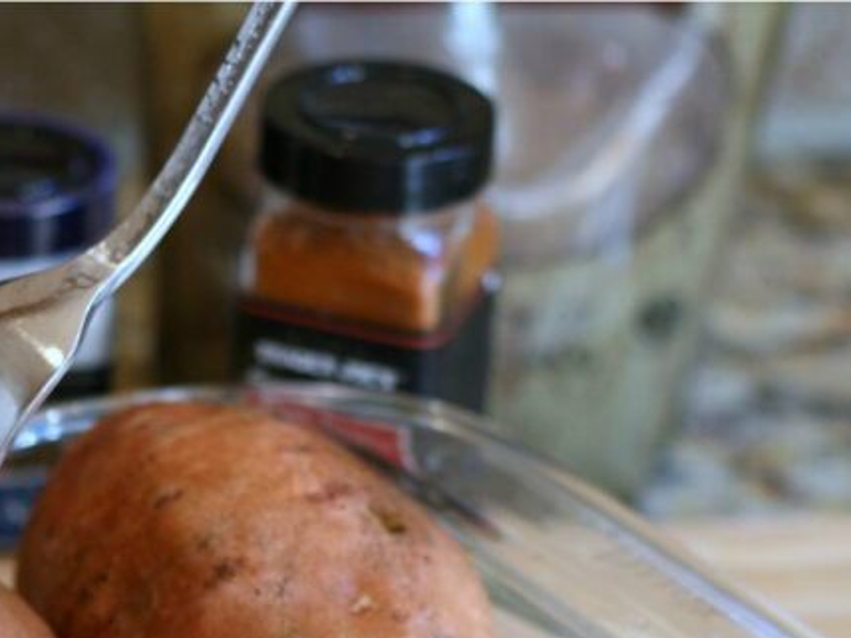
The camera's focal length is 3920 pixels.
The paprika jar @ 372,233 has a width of 5 cm.
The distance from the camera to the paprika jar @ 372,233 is 79 cm.
